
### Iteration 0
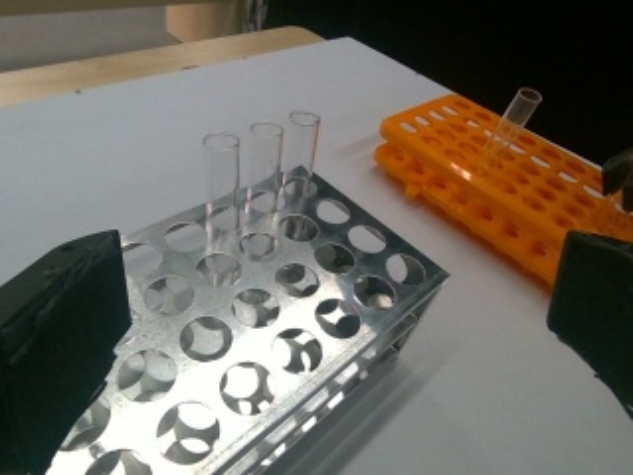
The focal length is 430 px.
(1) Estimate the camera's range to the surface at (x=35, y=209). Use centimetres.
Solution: 27.4 cm.

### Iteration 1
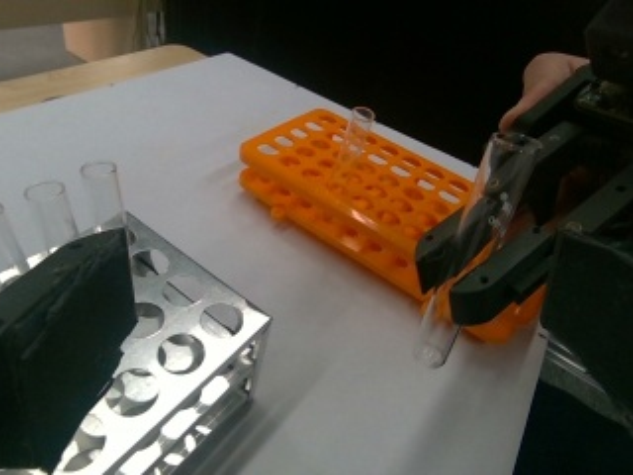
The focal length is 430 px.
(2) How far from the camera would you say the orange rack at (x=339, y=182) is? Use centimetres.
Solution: 33.0 cm.
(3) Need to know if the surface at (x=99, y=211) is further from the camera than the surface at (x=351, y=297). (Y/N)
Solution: N.
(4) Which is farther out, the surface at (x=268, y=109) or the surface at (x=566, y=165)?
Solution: The surface at (x=268, y=109).
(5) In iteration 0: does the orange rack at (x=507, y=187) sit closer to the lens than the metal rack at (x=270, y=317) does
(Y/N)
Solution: N.
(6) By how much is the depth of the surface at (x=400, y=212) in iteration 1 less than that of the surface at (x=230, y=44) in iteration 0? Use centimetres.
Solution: 25.8 cm.

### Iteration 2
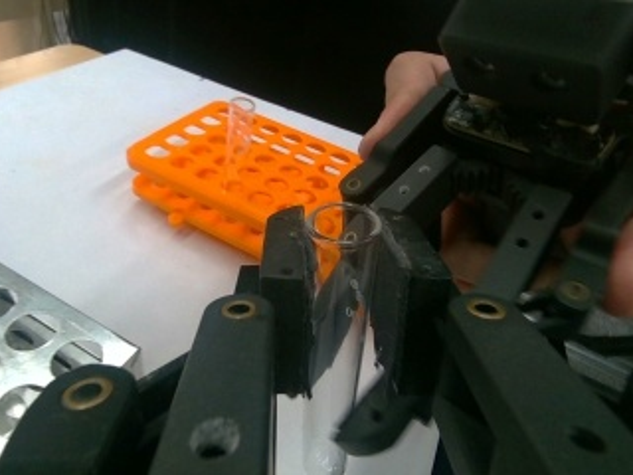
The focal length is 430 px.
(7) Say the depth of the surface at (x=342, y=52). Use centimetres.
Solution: 105.4 cm.
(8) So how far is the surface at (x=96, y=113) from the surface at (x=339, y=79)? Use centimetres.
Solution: 77.4 cm.
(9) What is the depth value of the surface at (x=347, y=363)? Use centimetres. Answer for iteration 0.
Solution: 16.1 cm.

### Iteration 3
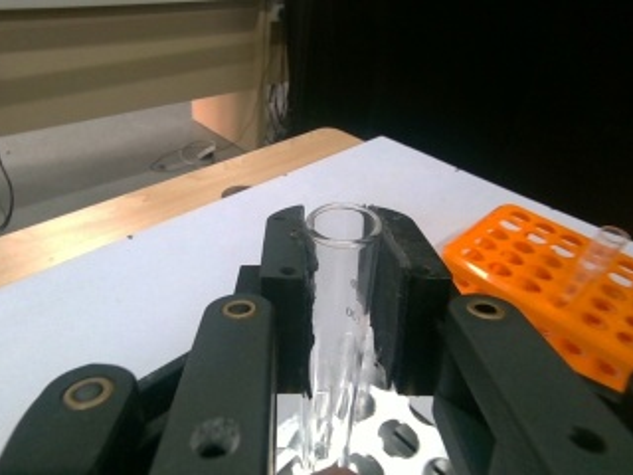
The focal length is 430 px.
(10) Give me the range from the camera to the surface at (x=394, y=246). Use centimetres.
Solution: 8.9 cm.
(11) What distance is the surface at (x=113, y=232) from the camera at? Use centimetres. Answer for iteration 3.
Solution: 42.6 cm.

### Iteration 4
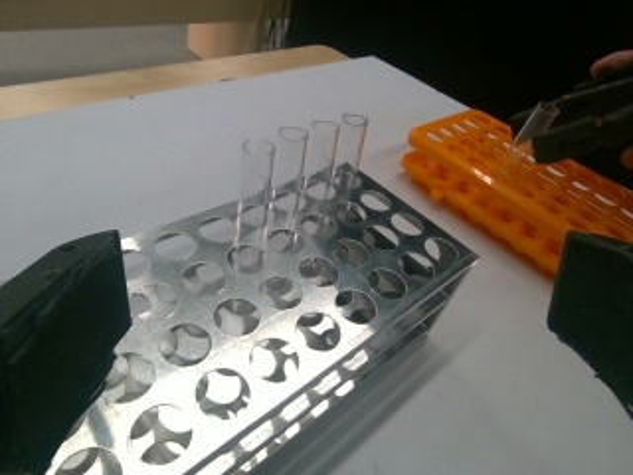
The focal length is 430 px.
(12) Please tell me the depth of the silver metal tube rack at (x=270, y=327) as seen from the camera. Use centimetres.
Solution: 17.1 cm.
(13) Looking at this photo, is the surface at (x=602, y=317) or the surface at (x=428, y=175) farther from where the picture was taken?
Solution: The surface at (x=428, y=175).
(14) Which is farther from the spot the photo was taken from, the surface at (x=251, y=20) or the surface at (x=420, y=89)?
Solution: The surface at (x=251, y=20).

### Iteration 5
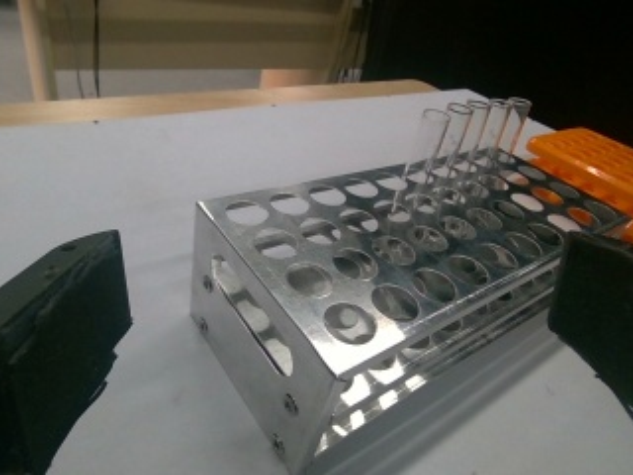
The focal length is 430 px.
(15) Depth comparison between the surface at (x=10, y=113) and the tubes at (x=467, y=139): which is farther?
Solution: The surface at (x=10, y=113).
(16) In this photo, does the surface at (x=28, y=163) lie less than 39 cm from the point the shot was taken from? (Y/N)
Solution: Y.
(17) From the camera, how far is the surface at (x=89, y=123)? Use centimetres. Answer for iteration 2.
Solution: 41.1 cm.
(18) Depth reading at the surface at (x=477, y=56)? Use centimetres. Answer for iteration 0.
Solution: 111.6 cm.
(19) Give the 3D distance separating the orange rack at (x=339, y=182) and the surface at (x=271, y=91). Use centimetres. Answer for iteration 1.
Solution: 26.5 cm.
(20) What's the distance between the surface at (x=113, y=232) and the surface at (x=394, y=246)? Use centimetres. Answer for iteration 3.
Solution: 40.4 cm.
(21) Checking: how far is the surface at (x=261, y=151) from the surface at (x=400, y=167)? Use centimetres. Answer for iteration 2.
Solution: 21.0 cm.
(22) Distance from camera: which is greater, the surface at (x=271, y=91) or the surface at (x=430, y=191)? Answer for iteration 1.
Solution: The surface at (x=271, y=91).
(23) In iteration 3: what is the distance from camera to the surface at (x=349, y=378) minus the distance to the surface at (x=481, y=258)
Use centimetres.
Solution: -24.4 cm.
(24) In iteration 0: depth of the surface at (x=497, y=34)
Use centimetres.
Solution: 106.4 cm.
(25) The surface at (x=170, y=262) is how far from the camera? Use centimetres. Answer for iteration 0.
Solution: 17.3 cm.
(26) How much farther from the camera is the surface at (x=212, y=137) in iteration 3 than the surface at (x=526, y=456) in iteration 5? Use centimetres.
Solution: 190.0 cm.
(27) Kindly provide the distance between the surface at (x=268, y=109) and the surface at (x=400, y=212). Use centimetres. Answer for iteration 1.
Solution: 25.4 cm.
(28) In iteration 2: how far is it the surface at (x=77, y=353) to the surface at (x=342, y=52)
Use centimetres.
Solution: 103.6 cm.
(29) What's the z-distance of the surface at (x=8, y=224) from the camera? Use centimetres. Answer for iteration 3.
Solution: 141.2 cm.
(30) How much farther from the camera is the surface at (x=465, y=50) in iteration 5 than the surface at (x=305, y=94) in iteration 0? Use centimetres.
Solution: 94.4 cm.
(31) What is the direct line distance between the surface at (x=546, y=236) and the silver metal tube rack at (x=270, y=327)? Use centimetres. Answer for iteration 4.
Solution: 27.4 cm.
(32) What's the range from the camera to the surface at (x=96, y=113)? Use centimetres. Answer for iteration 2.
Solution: 42.5 cm.
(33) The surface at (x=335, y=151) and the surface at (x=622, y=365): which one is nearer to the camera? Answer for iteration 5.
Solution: The surface at (x=622, y=365).
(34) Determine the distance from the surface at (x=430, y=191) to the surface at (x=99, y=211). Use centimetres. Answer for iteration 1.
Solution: 25.5 cm.
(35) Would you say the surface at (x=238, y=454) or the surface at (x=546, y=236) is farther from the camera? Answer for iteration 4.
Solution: The surface at (x=546, y=236).
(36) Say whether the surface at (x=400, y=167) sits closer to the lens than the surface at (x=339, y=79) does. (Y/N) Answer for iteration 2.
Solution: Y.
